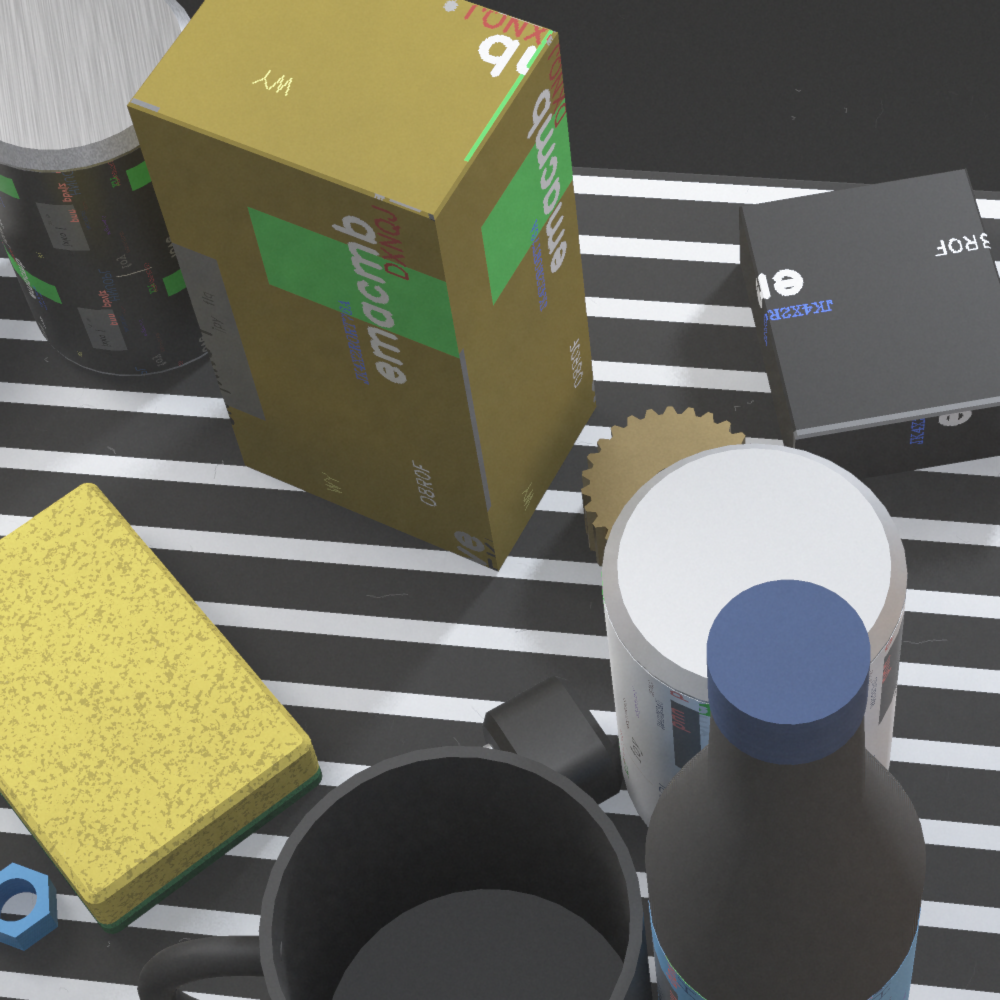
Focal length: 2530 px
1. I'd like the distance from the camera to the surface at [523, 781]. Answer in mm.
around 622 mm
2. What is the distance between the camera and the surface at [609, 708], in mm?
around 719 mm
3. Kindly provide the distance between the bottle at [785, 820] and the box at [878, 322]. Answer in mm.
around 282 mm
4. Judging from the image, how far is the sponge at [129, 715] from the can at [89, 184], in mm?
around 149 mm
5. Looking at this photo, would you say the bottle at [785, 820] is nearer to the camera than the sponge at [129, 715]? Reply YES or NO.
YES
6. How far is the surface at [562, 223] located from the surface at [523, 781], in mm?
around 156 mm
